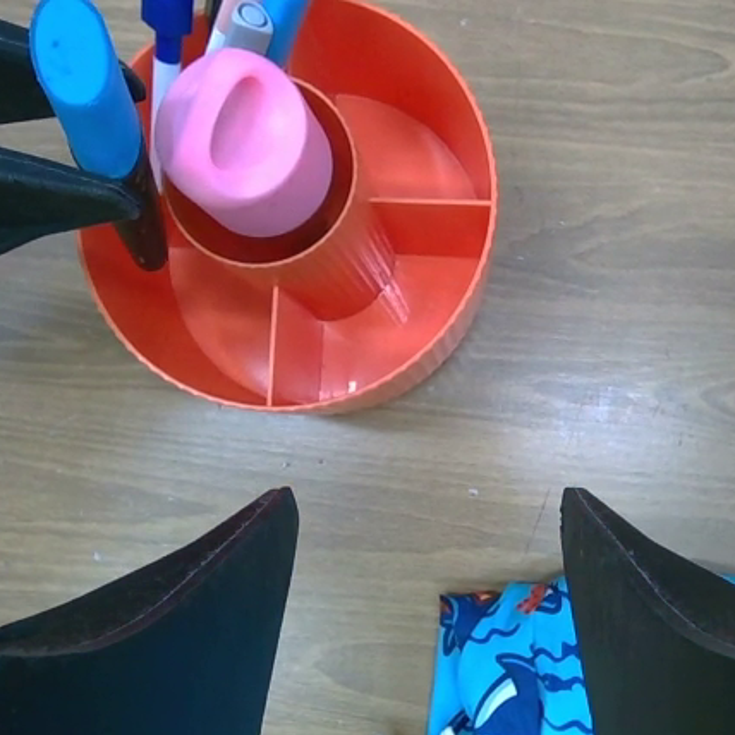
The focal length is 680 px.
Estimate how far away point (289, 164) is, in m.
0.177
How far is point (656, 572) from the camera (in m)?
0.094
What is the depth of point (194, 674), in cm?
9.1
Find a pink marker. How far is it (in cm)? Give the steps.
Pixel: (244, 145)
Edge pixels: (172, 86), (323, 202)
Span in the image = sqrt((323 - 172)^2 + (202 - 86)^2) = 190 px
Real span ≈ 4.9 cm
Distance from the camera = focal length * real span / span in the image = 680 * 4.9 / 190 = 17.5 cm
